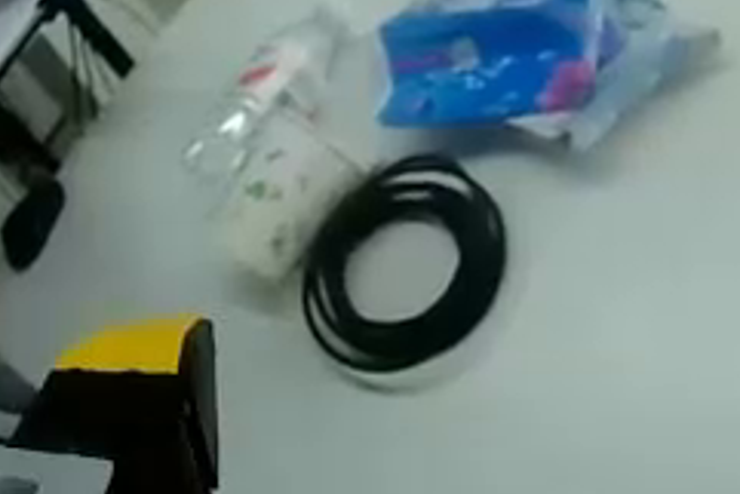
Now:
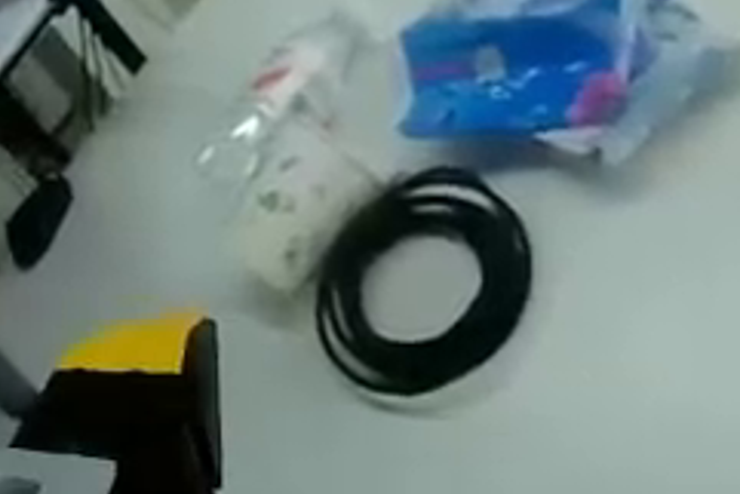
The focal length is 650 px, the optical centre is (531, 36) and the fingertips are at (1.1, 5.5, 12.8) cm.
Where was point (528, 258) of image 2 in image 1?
[502, 240]
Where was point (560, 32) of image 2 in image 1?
[532, 23]
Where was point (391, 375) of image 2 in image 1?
[374, 354]
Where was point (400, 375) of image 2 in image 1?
[382, 354]
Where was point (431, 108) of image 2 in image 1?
[409, 99]
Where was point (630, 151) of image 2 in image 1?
[599, 136]
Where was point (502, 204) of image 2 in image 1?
[477, 188]
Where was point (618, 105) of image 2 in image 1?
[587, 92]
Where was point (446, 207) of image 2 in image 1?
[425, 193]
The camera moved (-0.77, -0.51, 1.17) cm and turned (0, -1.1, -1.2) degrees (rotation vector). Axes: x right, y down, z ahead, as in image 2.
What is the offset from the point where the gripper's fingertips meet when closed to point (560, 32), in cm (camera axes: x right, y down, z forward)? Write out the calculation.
Same point in image 1: (532, 23)
Lens distortion: small
Without the rotation = (532, 23) rotated by (0, 1.1, 1.2) degrees = (545, 23)
Disparity in x = 545 − 560 = -15 px
Pixels from centre = 545 − 531 = 14 px
Depth = (focal length × move right − pixels from centre × move ahead) ÷ disparity = (650 × (-0.77) − 14 × 1.17) ÷ (-15) = (-500.5 − 16.38) ÷ (-15) = -516.88 ÷ (-15) = 34.5 cm
Right of the camera = (x − centre x) × depth ÷ focal length = (560 − 531) × 34.5 ÷ 650 = 1.5 cm
Down from the camera = (y − centre y) × depth ÷ focal length = (32 − 36) × 34.5 ÷ 650 = -0.2 cm
From the fingertips = (right, down, depth) − fingertips = (1.5, -0.2, 34.5) − (1.1, 5.5, 12.8) = (0.4, -5.7, 21.7) cm
If I closed now, would that point be between the fingertips? no
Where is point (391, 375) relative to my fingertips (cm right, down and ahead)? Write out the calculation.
Same point in image 1: (374, 354)
Lens distortion: too large to triangulate
Depth ≈ 25.1 cm
Right of the camera ≈ -6.1 cm
Down from the camera ≈ 14.8 cm
From the fingertips = (right, down, depth) − fingertips = (-6.1, 14.8, 25.1) − (1.1, 5.5, 12.8) = (-7.2, 9.3, 12.3) cm
If I closed now, would that point be between the fingertips? no
